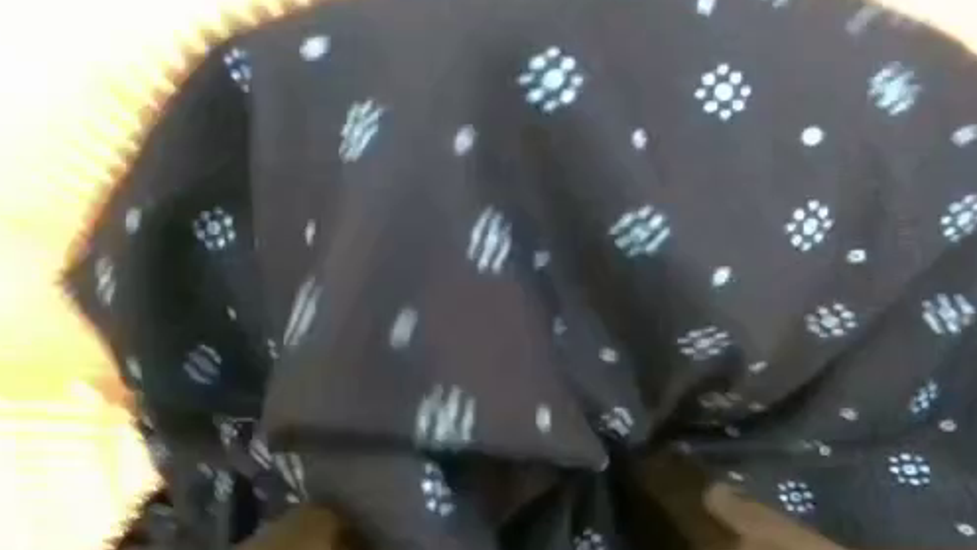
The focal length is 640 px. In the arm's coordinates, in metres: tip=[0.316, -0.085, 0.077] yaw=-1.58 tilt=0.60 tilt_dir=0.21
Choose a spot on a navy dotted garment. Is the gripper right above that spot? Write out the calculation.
Navy dotted garment: at (584, 225)
Spot straight below the gripper: (494, 434)
Gap right in the picture ≈ 0.014 m
Gap up in the picture ≈ 0.025 m
Picture right, in the arm's axes = (cos(yaw), sin(yaw)) = (cos(-1.58), sin(-1.58)) = (-0.009, -1.000)
Picture up, in the arm's axes = (-sin(yaw), cos(yaw)) = (1.000, -0.009)
Move = gap right × picture right + gap up × picture up = 0.014 × (-0.009, -1.000) + 0.025 × (1.000, -0.009) = (0.025, -0.014) m
Target = tip + move = (0.316, -0.085) + (0.025, -0.014) = (0.341, -0.099) m
Length of the move = √(0.025² + (-0.014)²) = 0.029 m
Lined up (within 0.02 m)? 0.029 ≥ 0.02, so no
